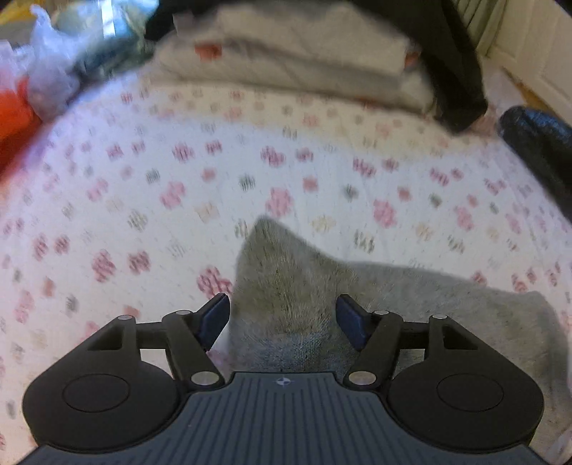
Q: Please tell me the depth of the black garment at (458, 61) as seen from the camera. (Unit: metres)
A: 0.310 m.
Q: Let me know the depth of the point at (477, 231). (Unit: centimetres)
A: 25.0 cm.
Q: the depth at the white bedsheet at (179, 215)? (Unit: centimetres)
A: 24.2 cm.
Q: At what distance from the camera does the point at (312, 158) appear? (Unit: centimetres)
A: 30.2 cm.
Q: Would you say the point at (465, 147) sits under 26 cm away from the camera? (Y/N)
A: N.
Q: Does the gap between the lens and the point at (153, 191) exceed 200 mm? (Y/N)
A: Y.
